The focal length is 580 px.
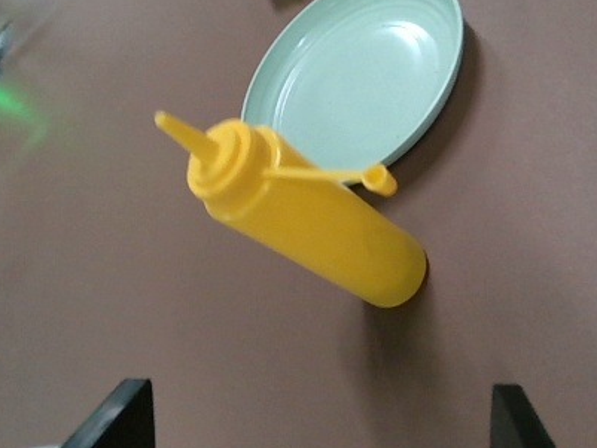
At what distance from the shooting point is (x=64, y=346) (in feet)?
1.805

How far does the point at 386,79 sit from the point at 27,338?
0.430 meters

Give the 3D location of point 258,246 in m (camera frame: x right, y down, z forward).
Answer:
(-0.029, 0.016, 0.441)

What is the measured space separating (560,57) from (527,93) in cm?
3.0

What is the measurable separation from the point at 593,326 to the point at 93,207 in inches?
20.07

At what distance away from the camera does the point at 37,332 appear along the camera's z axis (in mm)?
588

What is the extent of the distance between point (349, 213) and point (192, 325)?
219 millimetres

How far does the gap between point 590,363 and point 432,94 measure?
0.643 ft

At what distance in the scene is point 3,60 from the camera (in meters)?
1.062

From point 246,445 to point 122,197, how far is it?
31.2 centimetres

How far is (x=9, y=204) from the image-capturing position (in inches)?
30.15

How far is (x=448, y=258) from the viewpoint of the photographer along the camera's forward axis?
331 mm

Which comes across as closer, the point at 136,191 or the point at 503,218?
the point at 503,218

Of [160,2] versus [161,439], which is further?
[160,2]

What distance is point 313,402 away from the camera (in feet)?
1.161

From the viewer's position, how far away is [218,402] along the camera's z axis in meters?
0.404

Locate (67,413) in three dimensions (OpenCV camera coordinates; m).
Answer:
(-0.187, 0.154, 0.505)

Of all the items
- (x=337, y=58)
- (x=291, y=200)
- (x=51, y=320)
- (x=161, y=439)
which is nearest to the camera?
(x=291, y=200)

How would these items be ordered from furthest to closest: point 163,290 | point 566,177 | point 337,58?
1. point 163,290
2. point 337,58
3. point 566,177

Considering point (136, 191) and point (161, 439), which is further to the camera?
point (136, 191)

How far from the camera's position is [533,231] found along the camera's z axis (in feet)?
0.995

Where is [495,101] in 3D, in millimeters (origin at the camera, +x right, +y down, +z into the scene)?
(126, -78, 353)

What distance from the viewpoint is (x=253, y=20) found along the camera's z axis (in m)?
0.584
